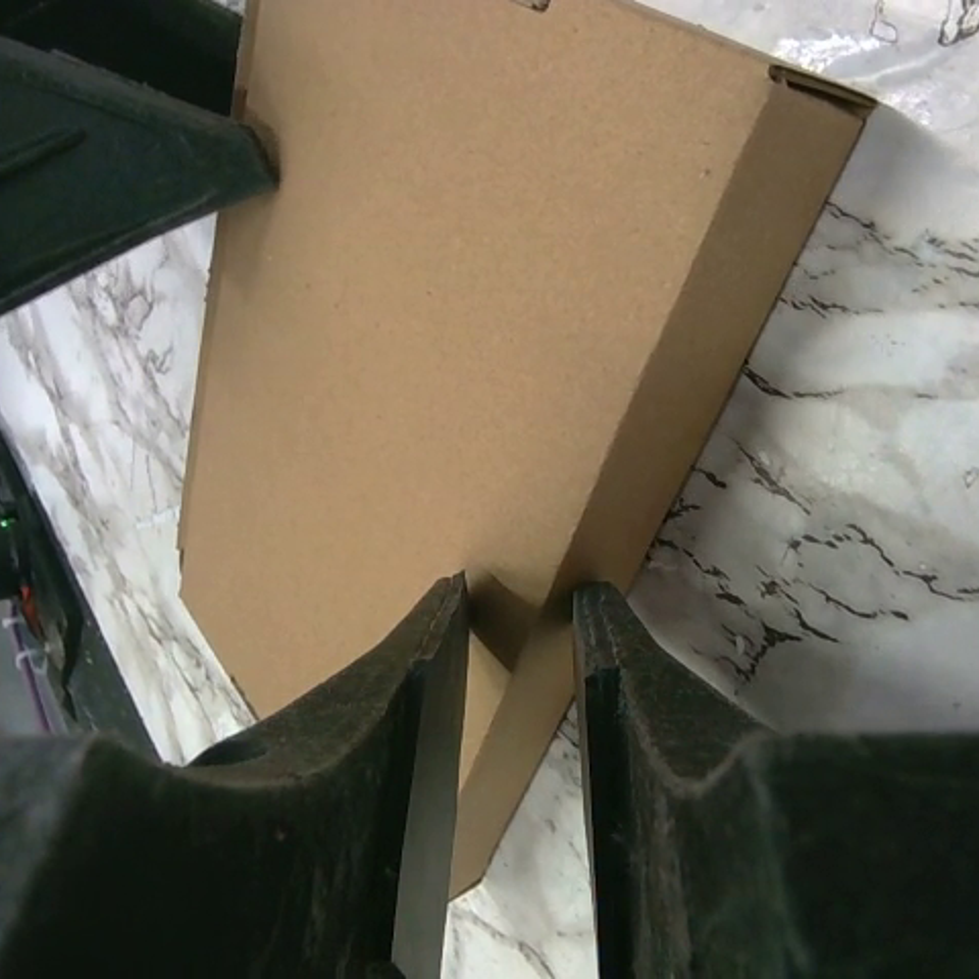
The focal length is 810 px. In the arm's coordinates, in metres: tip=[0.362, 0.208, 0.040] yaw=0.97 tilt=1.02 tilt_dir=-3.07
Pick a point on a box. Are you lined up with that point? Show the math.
Box: pixel (486, 317)
Spot straight below the gripper: (524, 591)
Offset right in the picture ≈ 0.000 m
Offset up in the picture ≈ 0.049 m
Picture right, in the arm's axes = (cos(yaw), sin(yaw)) = (cos(0.97), sin(0.97)) = (0.565, 0.825)
Picture up, in the arm's axes = (-sin(yaw), cos(yaw)) = (-0.825, 0.565)
Move = offset right * picture right + offset up * picture up = 0.000 * (0.565, 0.825) + 0.049 * (-0.825, 0.565) = (-0.040, 0.028) m
Goal = tip + move = (0.362, 0.208) + (-0.040, 0.028) = (0.322, 0.236) m
Distance to move = sqrt((-0.040)^2 + 0.028^2) = 0.049 m
Lined up (within 0.02 m)? 0.049 >= 0.02, so no
